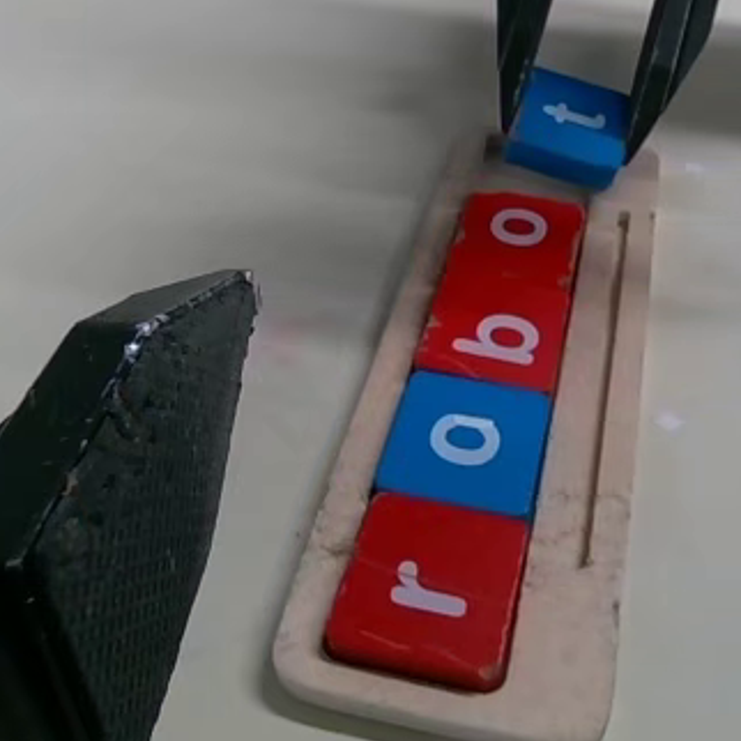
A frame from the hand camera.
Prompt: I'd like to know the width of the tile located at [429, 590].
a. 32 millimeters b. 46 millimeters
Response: a.

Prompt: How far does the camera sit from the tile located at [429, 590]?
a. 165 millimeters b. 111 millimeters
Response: a.

